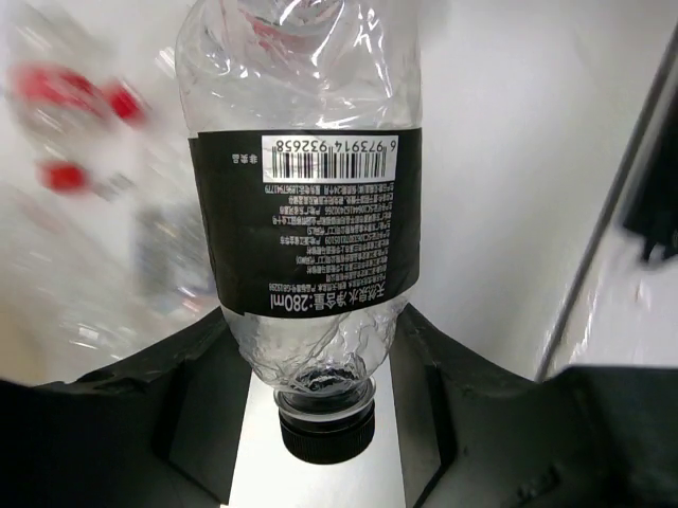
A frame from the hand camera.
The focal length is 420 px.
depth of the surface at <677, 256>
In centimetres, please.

32.4 cm

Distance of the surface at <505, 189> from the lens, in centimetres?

35.1 cm

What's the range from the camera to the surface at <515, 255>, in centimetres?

33.4 cm

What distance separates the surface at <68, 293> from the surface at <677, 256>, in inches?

19.3 in

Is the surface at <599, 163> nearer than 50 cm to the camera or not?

yes

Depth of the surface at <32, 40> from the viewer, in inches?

13.8 in

